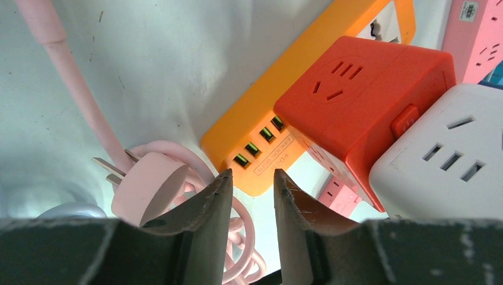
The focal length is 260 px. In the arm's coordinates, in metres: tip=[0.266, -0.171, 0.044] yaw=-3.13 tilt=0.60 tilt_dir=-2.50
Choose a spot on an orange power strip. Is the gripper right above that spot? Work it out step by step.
Orange power strip: pixel (250, 145)
Spot straight below the gripper: (245, 169)
Gap right in the image ≈ 0.005 m
Gap up in the image ≈ 0.014 m
Image right, in the arm's axes = (cos(yaw), sin(yaw)) = (cos(-3.13), sin(-3.13)) = (-1.000, -0.012)
Image up, in the arm's axes = (-sin(yaw), cos(yaw)) = (0.012, -1.000)
Move = gap right * image right + gap up * image up = 0.005 * (-1.000, -0.012) + 0.014 * (0.012, -1.000) = (-0.005, -0.014) m
New position = tip + move = (0.266, -0.171) + (-0.005, -0.014) = (0.261, -0.185) m
Distance to move = sqrt((-0.005)^2 + (-0.014)^2) = 0.015 m
Lined up (within 0.02 m)? 0.015 < 0.02, so yes
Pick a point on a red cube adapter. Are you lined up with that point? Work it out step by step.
Red cube adapter: pixel (355, 101)
Spot straight below the gripper: (245, 169)
Gap right in the image ≈ 0.031 m
Gap up in the image ≈ 0.053 m
Image right, in the arm's axes = (cos(yaw), sin(yaw)) = (cos(-3.13), sin(-3.13)) = (-1.000, -0.012)
Image up, in the arm's axes = (-sin(yaw), cos(yaw)) = (0.012, -1.000)
Move = gap right * image right + gap up * image up = 0.031 * (-1.000, -0.012) + 0.053 * (0.012, -1.000) = (-0.030, -0.053) m
New position = tip + move = (0.266, -0.171) + (-0.030, -0.053) = (0.236, -0.224) m
Distance to move = sqrt((-0.030)^2 + (-0.053)^2) = 0.061 m
Lined up (within 0.02 m)? 0.061 >= 0.02, so no
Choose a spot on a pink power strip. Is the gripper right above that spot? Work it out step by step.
Pink power strip: pixel (474, 31)
Spot straight below the gripper: (245, 169)
Gap right in the image ≈ 0.230 m
Gap up in the image ≈ 0.063 m
Image right, in the arm's axes = (cos(yaw), sin(yaw)) = (cos(-3.13), sin(-3.13)) = (-1.000, -0.012)
Image up, in the arm's axes = (-sin(yaw), cos(yaw)) = (0.012, -1.000)
Move = gap right * image right + gap up * image up = 0.230 * (-1.000, -0.012) + 0.063 * (0.012, -1.000) = (-0.229, -0.066) m
New position = tip + move = (0.266, -0.171) + (-0.229, -0.066) = (0.037, -0.237) m
Distance to move = sqrt((-0.229)^2 + (-0.066)^2) = 0.238 m
Lined up (within 0.02 m)? 0.238 >= 0.02, so no
